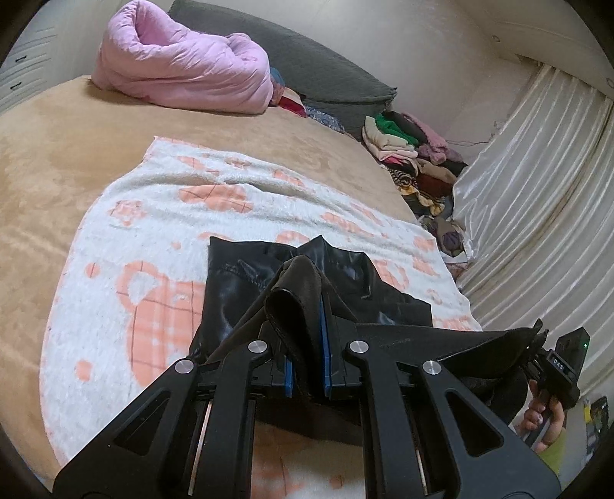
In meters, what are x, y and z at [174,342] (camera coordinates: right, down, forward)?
(-0.148, 0.111, 0.219)

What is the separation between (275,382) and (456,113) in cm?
306.0

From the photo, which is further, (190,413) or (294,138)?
(294,138)

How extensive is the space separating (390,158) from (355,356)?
1.801 meters

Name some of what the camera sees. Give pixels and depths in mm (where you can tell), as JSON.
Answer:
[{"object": "pink quilt", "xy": [180, 72], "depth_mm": 561}, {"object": "black leather garment", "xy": [269, 276]}]

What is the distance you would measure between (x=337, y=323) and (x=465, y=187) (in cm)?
219.4

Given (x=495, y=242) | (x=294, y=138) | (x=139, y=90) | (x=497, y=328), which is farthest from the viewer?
(x=495, y=242)

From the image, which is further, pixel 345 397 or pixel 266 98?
pixel 266 98

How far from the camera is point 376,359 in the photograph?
0.068 meters

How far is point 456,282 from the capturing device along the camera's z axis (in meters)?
1.643

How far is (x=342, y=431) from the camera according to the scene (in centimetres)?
22.8

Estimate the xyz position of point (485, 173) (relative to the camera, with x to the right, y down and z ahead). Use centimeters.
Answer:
(156.6, -61.9, 155.8)

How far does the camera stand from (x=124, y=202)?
0.297m

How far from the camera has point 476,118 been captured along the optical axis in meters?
1.829

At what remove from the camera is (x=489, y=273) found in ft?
4.574

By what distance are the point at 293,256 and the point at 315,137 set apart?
1.004 meters

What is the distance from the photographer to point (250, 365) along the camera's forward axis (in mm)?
68

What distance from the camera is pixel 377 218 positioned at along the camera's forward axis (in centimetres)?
79.1
